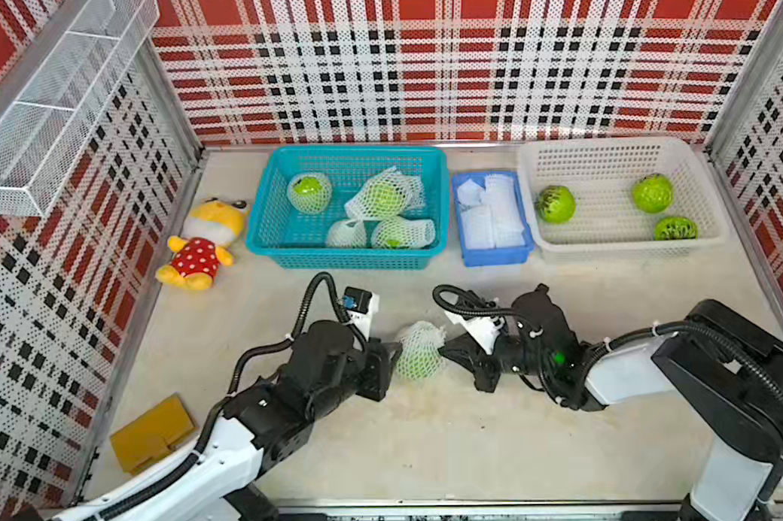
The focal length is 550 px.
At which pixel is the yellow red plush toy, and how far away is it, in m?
(216, 224), 1.034 m
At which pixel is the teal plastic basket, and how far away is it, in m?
(356, 207), 0.997 m
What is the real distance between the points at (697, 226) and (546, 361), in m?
0.472
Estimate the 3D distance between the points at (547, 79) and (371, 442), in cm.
78.1
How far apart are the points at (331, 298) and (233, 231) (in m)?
0.405
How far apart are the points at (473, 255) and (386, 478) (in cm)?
39.4
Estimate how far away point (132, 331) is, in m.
1.012
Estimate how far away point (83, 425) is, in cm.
89.2
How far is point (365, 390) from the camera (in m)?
0.742
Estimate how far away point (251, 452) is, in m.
0.554
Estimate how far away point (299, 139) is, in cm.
127.9
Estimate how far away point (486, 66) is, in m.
1.133
